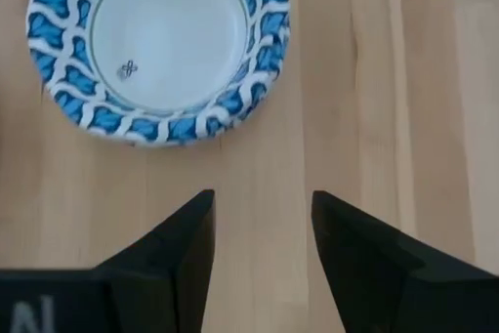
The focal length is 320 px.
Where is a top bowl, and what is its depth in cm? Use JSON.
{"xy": [157, 54], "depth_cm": 28.1}
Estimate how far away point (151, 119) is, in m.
0.221
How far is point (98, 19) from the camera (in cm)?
25.9
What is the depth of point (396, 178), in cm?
28.2
